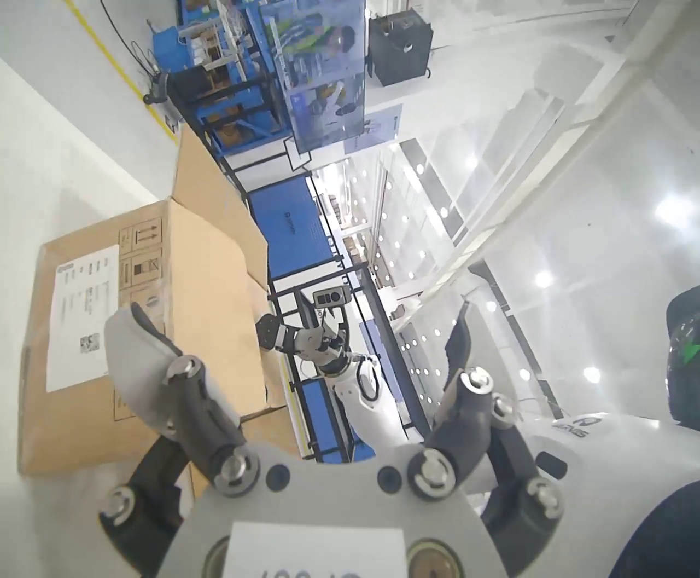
Query: Is the cardboard box at (186, 339) less than 0.4 m out from the lens?
Result: yep
Query: Give me the depth of point (553, 250). (in m) Just the number.
Result: 4.33
Query: does point (548, 320) sit closer to the lens than point (594, 397) does
Result: nope
Query: What depth would a depth sensor at the camera report for point (419, 481)? (in m) Just the number.
Result: 0.05
Query: depth of point (141, 357)
(in m) Just the number.
Result: 0.08
Query: Check the photo: how much farther is point (439, 215) than point (182, 269)? (in m) Just the number.
Result: 5.33
Query: Please compute the straight-line distance between point (548, 320) and the cardboard box at (186, 339). (in m) Just the number.
Result: 5.64
